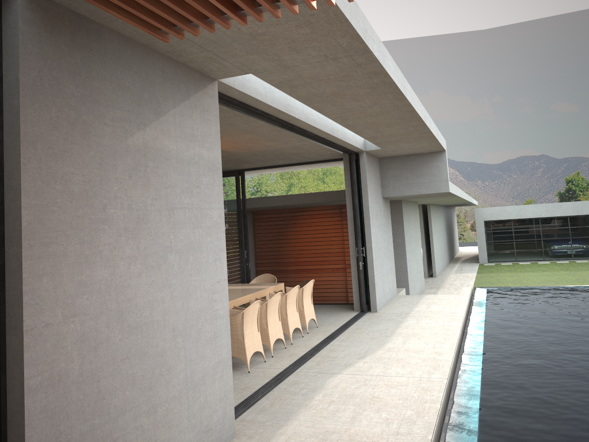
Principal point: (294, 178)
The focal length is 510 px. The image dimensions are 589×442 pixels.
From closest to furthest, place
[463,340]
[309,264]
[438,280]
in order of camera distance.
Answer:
[463,340] → [309,264] → [438,280]

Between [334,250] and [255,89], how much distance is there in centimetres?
1022

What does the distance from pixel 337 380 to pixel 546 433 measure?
2.37 metres

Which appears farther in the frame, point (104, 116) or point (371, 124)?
point (371, 124)

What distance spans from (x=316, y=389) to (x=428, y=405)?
129cm

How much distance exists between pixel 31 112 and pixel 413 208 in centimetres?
1446

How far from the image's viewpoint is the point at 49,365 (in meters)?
2.77

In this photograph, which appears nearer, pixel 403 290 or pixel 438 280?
pixel 403 290

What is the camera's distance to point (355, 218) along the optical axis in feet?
34.2

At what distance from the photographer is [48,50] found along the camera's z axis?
296cm

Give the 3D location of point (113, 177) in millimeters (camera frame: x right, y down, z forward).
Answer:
(-1202, -5, 3378)

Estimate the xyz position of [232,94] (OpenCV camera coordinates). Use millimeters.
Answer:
(-664, -890, 5410)

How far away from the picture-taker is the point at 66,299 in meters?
2.92

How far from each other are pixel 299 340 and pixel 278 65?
5.02m

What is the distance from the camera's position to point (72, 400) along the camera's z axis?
2.89 meters

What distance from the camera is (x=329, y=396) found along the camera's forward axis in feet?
17.9

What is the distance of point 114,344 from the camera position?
10.6 feet

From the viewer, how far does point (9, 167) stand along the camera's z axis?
274 cm

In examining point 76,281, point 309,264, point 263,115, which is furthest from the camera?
point 309,264

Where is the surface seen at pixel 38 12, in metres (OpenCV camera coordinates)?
(-1.47, -0.95, 2.92)

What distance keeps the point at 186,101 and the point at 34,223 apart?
1.85 metres

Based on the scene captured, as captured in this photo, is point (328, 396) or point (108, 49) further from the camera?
point (328, 396)

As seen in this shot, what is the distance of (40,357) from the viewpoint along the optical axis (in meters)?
2.72
